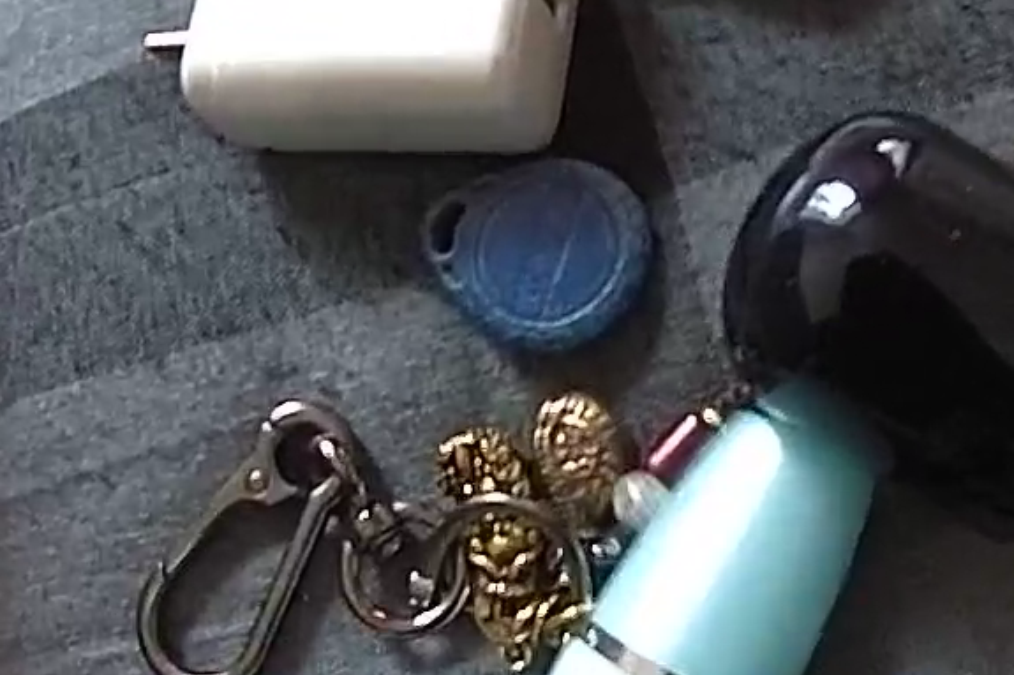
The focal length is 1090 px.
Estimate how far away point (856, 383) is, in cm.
11.0
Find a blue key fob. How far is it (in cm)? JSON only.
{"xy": [544, 263], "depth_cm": 14.2}
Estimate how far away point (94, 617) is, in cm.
14.7
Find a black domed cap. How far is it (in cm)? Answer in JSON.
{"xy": [949, 333], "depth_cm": 10.3}
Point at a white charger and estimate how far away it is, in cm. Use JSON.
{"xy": [385, 16], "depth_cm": 13.2}
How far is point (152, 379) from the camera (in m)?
0.151
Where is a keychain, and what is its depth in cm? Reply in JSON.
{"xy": [297, 563], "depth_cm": 14.4}
